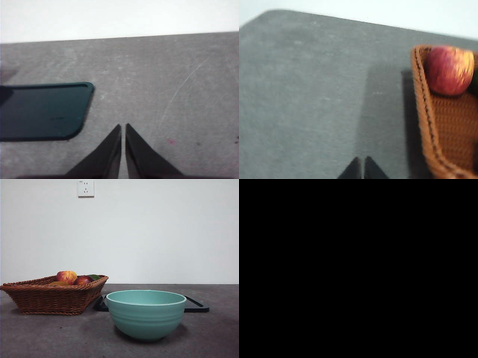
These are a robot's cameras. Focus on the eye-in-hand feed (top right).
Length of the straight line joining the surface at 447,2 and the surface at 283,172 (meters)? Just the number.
0.593

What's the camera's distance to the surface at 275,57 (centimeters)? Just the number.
45.8

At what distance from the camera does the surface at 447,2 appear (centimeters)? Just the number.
67.3

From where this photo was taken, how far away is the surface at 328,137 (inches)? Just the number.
11.9

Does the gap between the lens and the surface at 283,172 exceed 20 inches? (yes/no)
No

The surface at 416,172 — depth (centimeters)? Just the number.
27.3

